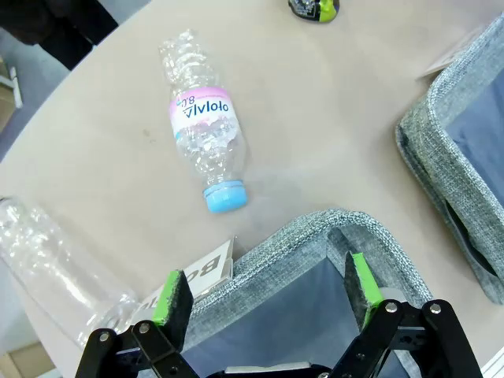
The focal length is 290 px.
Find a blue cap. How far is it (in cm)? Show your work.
Location: (226, 198)
Edges: (207, 202), (245, 190)
Size in pixels = sqrt((245 - 207)^2 + (202 - 190)^2) = 40 px
Physical size ≈ 3.2 cm
Distance from the camera = focal length * physical size / size in pixels = 290 * 3.2 / 40 = 23.2 cm
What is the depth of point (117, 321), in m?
0.263
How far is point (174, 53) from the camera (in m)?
0.279
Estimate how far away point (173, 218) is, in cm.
26.2
